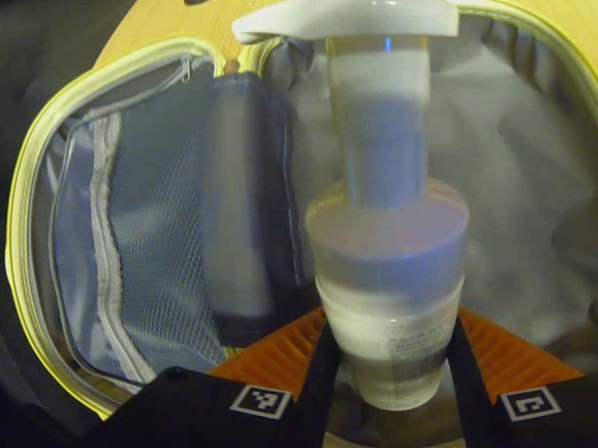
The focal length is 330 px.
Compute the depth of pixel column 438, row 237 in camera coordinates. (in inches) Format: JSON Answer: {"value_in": 2.9}
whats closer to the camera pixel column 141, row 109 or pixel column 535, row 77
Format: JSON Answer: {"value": "pixel column 535, row 77"}
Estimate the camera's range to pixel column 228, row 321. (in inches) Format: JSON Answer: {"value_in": 5.8}
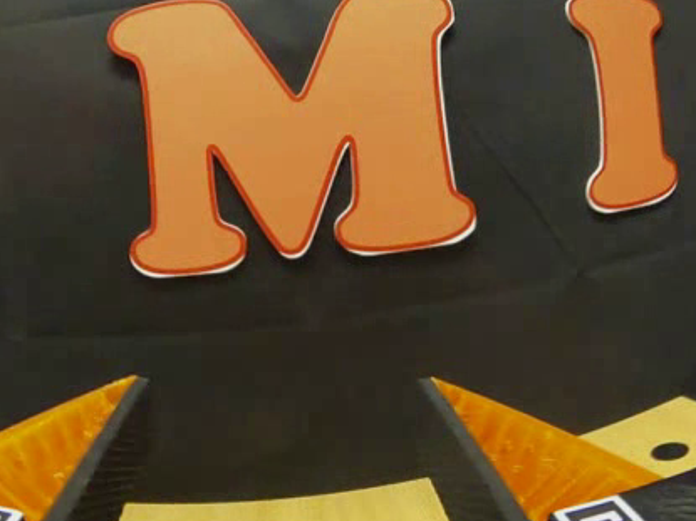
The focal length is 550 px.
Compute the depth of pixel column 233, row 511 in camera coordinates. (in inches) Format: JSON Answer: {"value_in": 26.9}
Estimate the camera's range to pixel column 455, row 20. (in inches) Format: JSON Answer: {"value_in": 21.8}
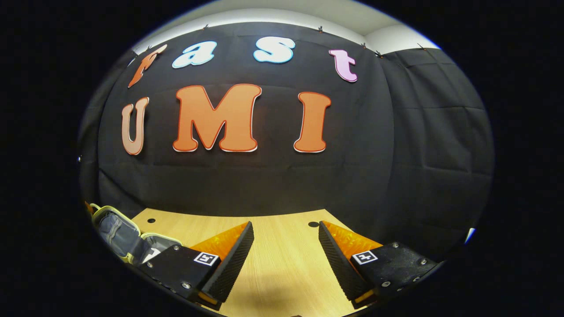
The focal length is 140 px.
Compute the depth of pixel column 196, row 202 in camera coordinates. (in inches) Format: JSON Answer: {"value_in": 21.4}
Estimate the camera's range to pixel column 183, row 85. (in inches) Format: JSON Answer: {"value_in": 15.2}
